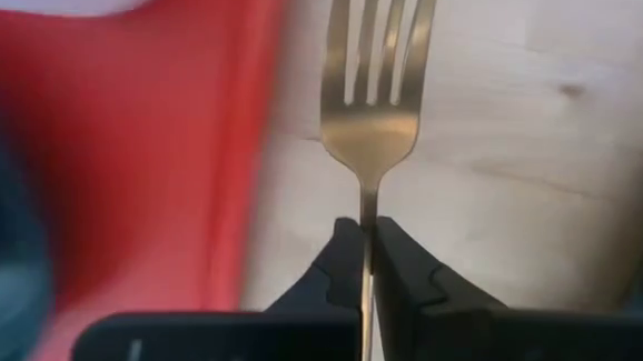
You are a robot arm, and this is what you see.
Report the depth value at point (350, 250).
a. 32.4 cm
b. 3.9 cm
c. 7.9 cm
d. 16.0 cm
c
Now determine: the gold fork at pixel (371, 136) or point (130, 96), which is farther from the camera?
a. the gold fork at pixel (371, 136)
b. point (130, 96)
b
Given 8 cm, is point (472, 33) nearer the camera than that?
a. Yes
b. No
b
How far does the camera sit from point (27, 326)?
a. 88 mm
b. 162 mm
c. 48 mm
b
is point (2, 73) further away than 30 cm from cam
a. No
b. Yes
a
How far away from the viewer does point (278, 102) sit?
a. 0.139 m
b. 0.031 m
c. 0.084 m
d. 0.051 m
a
